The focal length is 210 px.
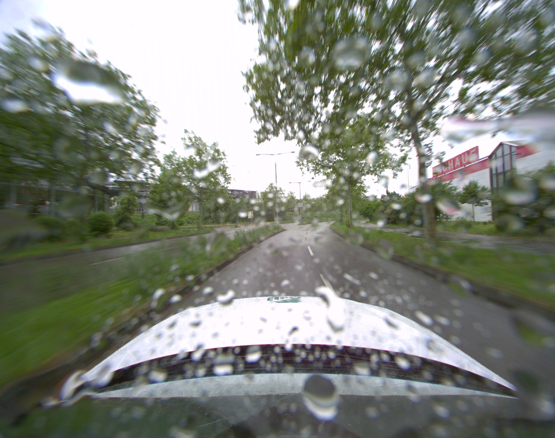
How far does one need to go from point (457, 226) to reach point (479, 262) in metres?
13.9

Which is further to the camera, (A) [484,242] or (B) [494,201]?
(B) [494,201]

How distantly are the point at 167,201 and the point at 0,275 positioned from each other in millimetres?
27652

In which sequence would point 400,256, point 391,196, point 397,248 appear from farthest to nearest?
point 391,196
point 397,248
point 400,256

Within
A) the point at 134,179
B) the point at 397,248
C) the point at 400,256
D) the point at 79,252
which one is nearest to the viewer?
the point at 400,256

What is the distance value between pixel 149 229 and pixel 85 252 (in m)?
17.5

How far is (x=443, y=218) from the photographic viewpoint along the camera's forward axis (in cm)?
2003

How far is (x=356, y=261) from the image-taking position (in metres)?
7.53

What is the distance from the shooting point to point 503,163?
26936mm

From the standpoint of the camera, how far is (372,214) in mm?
46390

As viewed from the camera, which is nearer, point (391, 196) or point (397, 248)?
point (397, 248)

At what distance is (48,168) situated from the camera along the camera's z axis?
13.8 m

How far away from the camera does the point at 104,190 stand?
24.8 metres

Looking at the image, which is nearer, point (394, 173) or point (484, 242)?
point (484, 242)

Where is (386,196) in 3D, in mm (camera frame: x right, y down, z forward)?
(34508, -6813, 68359)

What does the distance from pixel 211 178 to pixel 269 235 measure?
44.6ft

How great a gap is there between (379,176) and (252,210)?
49.7 m

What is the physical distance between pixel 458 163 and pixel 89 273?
48.2m

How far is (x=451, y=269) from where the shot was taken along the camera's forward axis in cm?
529

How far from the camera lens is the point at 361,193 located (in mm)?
33876

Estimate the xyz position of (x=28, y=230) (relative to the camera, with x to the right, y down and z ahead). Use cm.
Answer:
(-2024, 100, 1660)

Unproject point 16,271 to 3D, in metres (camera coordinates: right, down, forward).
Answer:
(-8.51, 1.69, 6.68)

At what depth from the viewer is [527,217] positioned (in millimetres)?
11390
